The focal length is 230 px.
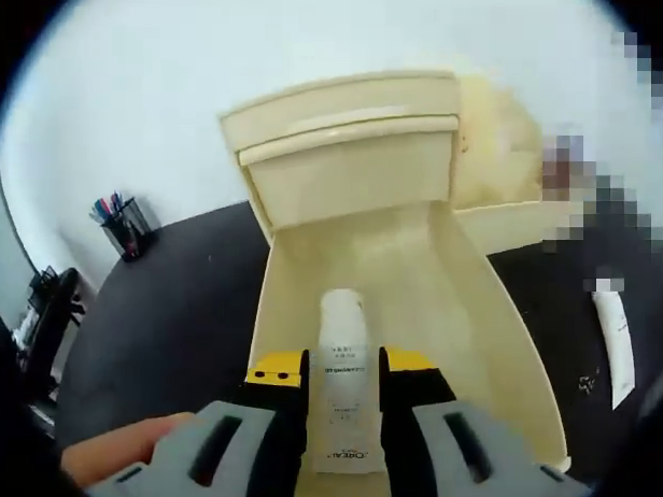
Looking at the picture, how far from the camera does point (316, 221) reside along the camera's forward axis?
0.488 ft

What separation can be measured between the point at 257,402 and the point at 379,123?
0.446ft

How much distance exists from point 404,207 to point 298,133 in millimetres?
80

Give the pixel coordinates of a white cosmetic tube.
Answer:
[343,368]

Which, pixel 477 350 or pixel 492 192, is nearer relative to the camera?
pixel 477 350

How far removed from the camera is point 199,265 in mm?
253

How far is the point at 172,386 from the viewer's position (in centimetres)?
13.1

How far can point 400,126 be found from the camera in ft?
0.344

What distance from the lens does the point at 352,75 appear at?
8.9 cm

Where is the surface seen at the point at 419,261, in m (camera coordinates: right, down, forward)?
(0.071, 0.011, 0.174)

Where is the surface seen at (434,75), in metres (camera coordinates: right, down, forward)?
(0.053, -0.091, 0.085)

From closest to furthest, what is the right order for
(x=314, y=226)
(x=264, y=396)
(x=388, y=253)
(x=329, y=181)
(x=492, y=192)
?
(x=264, y=396) → (x=329, y=181) → (x=314, y=226) → (x=388, y=253) → (x=492, y=192)

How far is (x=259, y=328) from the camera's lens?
0.103 metres

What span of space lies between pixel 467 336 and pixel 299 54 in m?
0.352

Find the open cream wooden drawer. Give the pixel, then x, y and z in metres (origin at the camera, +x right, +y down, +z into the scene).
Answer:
(278,312), at (-0.030, 0.036, 0.123)

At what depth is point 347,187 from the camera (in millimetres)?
133

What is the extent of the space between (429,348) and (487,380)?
0.046 meters

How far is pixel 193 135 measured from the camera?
0.915ft

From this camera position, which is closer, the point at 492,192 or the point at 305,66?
the point at 492,192
